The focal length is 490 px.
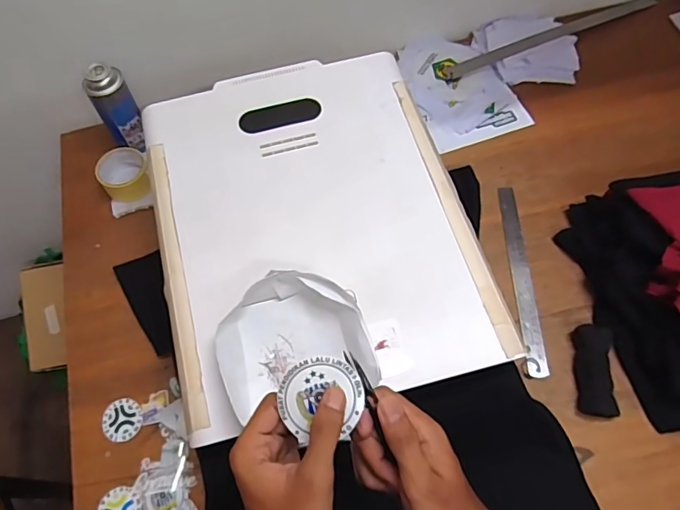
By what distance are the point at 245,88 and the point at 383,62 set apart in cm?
21.7

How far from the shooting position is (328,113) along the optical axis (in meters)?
0.72

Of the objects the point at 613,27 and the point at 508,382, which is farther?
the point at 613,27

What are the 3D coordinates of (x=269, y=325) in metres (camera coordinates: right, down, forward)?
(-0.086, 0.085, 0.588)

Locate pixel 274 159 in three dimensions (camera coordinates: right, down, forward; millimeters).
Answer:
(-94, -136, 693)

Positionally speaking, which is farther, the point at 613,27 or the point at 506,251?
the point at 613,27

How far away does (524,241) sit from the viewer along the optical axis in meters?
0.82

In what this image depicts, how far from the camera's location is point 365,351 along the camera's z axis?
1.741 feet

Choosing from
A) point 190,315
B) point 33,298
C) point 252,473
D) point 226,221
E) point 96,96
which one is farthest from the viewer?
point 33,298

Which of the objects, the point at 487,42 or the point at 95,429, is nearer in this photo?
the point at 95,429

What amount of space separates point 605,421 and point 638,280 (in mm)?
202

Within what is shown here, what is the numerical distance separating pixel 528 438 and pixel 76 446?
2.030 feet

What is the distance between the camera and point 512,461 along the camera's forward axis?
25.50 inches

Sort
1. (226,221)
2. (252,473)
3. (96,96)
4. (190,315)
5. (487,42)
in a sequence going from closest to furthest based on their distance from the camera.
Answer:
(252,473), (190,315), (226,221), (96,96), (487,42)

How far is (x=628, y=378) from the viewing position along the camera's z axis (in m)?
0.73

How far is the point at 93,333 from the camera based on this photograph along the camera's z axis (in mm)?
736

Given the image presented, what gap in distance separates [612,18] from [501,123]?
365 mm

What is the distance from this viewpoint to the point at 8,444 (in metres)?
1.42

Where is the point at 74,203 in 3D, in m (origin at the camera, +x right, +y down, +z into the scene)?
(-0.478, -0.093, 0.850)

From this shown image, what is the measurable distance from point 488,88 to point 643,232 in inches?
15.69

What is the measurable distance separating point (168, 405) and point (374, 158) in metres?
0.46

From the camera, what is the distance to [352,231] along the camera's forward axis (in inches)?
25.39

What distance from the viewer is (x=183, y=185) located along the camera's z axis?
669 mm
